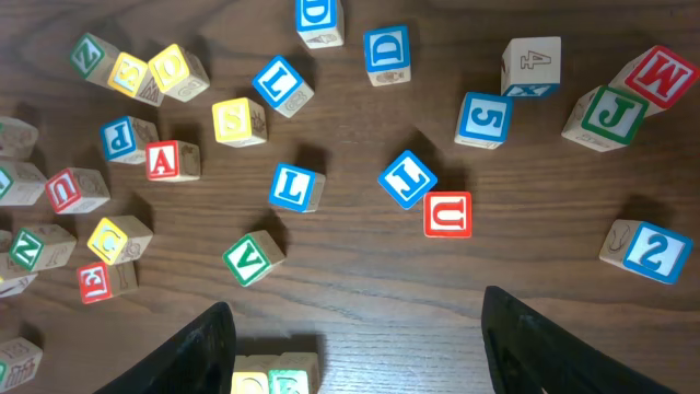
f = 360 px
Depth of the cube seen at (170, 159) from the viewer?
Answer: Approximately 0.278 meters.
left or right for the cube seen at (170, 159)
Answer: Left.
